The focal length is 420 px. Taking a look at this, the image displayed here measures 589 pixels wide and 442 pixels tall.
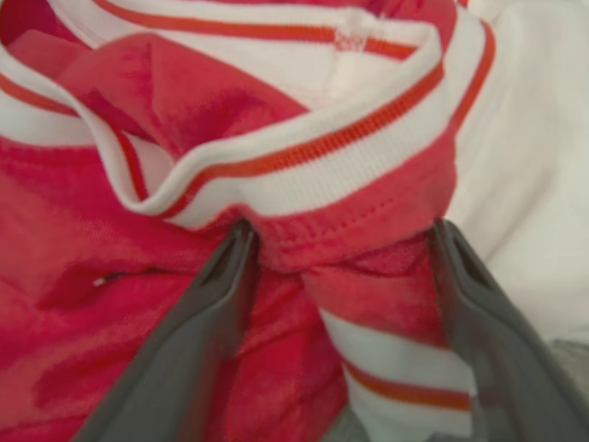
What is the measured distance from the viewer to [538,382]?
6.2cm

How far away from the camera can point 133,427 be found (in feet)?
0.206

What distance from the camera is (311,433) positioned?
3.55 inches

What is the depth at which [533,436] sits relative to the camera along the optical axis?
5.6cm

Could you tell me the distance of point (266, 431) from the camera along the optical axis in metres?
0.089

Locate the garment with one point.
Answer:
(42, 198)
